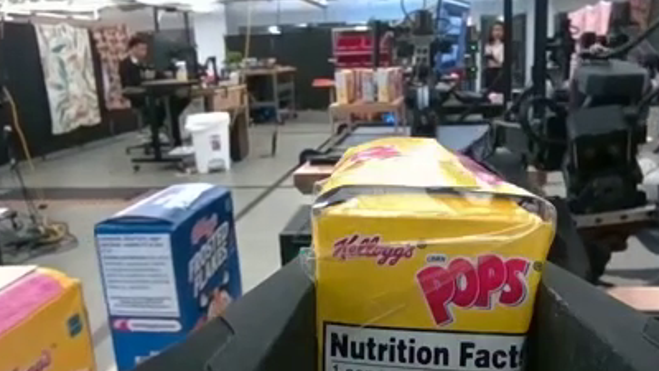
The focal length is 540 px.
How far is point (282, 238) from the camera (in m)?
2.161
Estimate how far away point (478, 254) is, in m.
0.087
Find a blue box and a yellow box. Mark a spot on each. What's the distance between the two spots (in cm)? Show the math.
Blue box: at (167, 251), depth ≈ 24.7 cm
Yellow box: at (430, 234), depth ≈ 8.7 cm
Offset across the image ≈ 10.8 cm
Depth offset = 24.7 - 8.7 = 16.0 cm
Distance = √(offset across the image² + depth offset²) = √(10.8² + 16.0²) = 19.3 cm
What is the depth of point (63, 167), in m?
5.631
